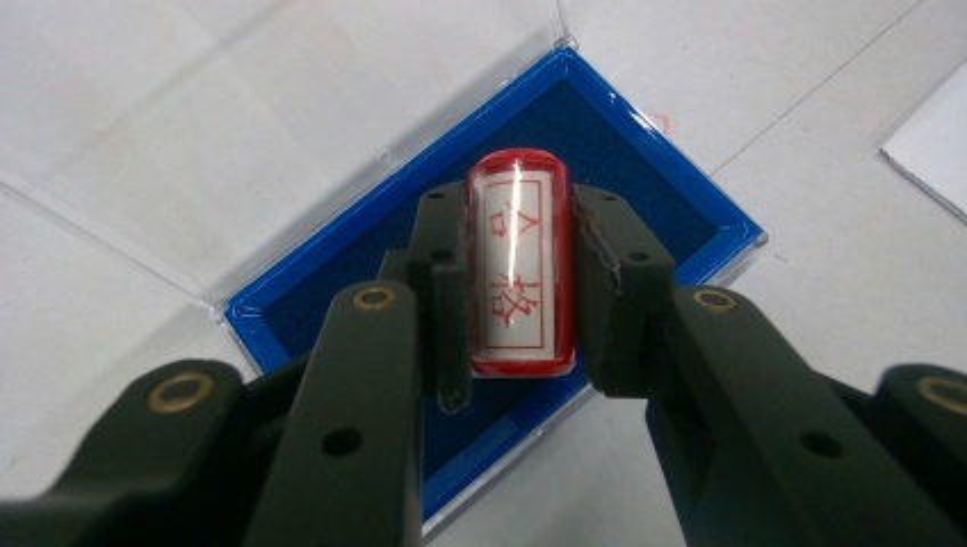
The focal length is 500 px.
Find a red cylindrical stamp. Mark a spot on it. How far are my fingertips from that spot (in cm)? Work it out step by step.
Where the fingertips would meet: pixel (505, 252), depth: about 10.8 cm
Red cylindrical stamp: pixel (518, 188), depth: about 10.5 cm
Forward = object depth - fingertip depth = 10.5 - 10.8 = -0.3 cm
Right of the fingertips: about 0.3 cm
Down from the fingertips: about -1.3 cm
Distance = sqrt(forward^2 + right^2 + down^2) = sqrt((-0.3)^2 + 0.3^2 + (-1.3)^2) = 1.4 cm
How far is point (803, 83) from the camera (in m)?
0.162
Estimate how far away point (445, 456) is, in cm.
13.0
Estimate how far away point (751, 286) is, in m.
0.149
